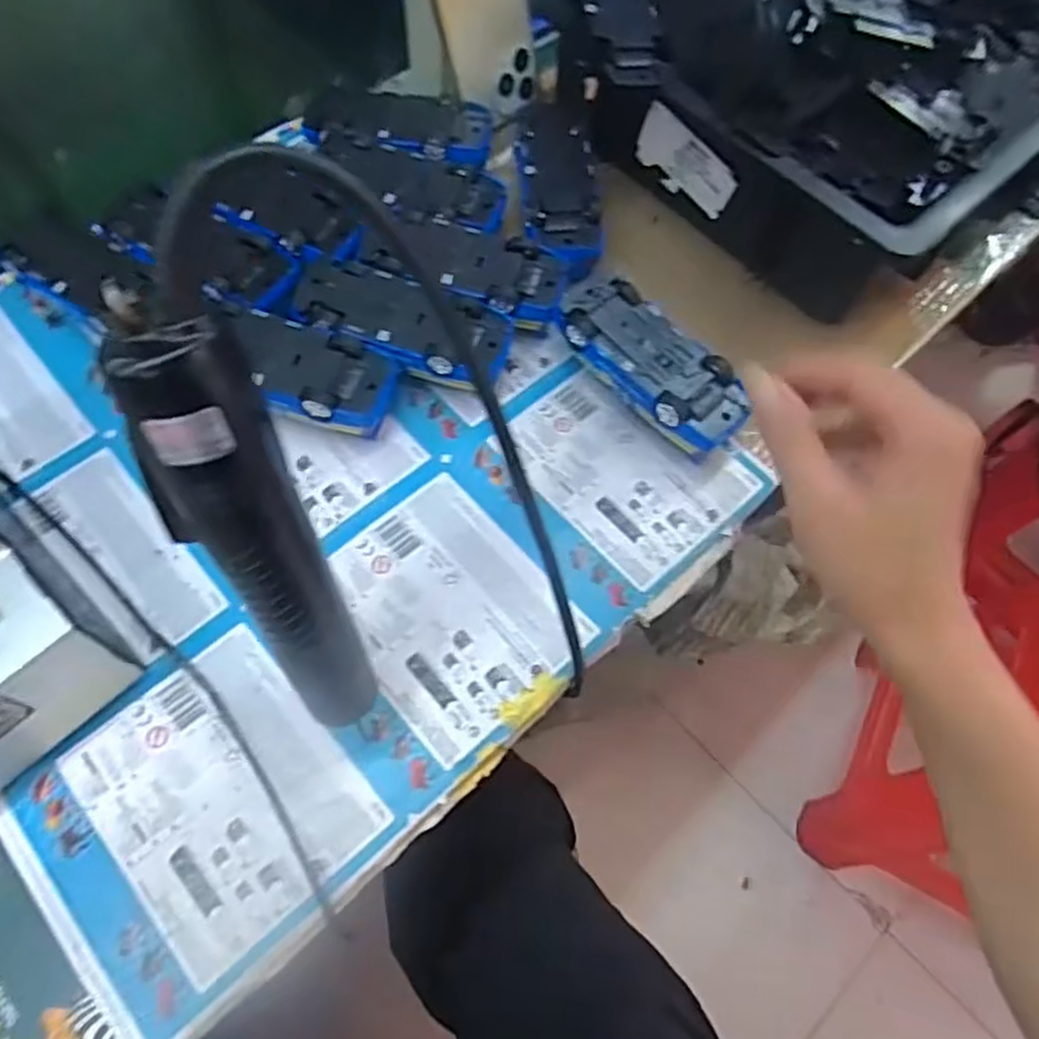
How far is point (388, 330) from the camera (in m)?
0.439
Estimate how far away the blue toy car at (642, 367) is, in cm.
45.4
